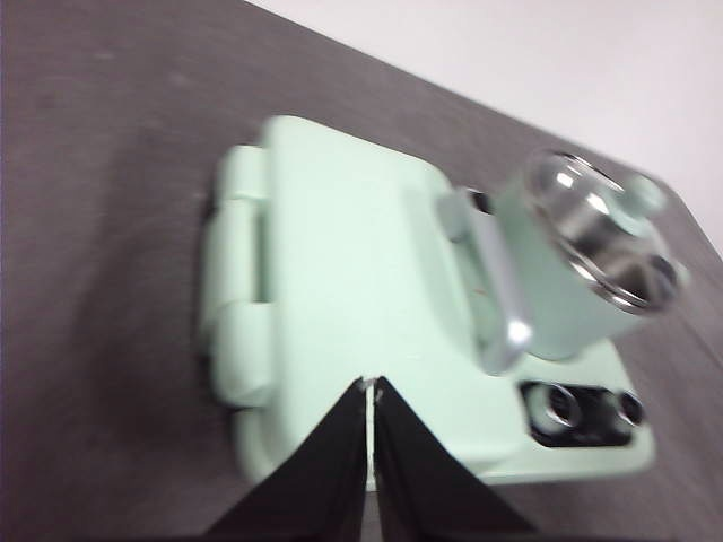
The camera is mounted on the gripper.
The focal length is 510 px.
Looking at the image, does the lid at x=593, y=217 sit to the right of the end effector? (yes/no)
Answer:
Yes
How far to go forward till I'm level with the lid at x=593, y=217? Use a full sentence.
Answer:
In the pointing direction, the distance still to close between the jaws and the lid at x=593, y=217 is 284 mm.
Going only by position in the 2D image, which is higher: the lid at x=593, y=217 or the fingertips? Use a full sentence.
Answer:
In the 2D image, the lid at x=593, y=217 appears higher than the fingertips.
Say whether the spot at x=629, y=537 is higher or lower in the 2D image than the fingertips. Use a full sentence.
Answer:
In the 2D image, the spot at x=629, y=537 appears lower than the fingertips.
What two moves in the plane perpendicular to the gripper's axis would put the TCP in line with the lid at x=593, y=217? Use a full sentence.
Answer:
Aligning the claw with the lid at x=593, y=217 in the tool frame takes 172 mm right and 30 mm down.
